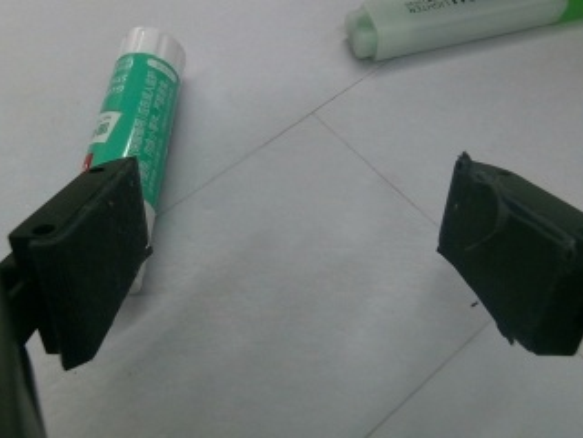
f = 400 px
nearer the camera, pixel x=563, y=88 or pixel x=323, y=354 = pixel x=323, y=354
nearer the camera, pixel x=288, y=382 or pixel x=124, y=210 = pixel x=124, y=210
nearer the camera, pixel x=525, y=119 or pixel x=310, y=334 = pixel x=310, y=334
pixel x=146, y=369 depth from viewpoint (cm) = 11.4
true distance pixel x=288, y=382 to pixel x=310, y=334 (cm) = 1.5
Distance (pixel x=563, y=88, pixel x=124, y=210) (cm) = 16.1
